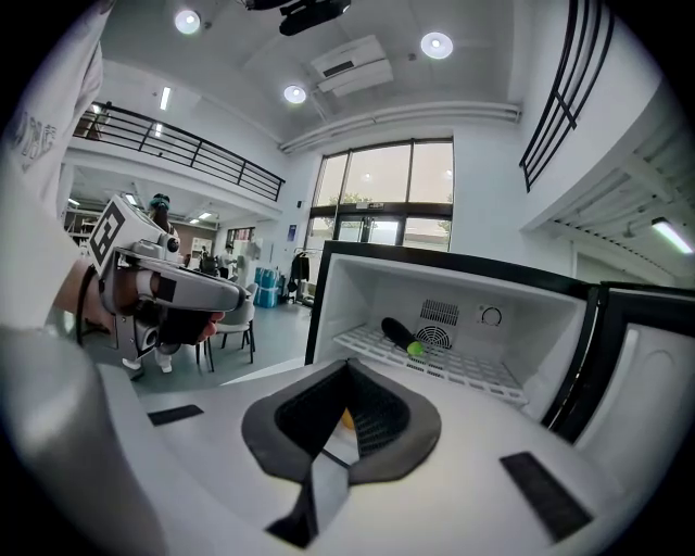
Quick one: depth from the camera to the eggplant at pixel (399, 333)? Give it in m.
Looks like 0.326 meters.
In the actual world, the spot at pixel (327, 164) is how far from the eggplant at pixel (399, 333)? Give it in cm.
That's roughly 520.9 centimeters.
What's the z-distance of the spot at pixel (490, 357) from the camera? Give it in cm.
About 28.4 centimeters from the camera.
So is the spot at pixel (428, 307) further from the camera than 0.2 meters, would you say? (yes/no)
yes
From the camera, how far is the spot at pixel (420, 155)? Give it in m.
2.986 meters or so.
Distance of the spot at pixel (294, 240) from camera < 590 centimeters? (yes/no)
yes
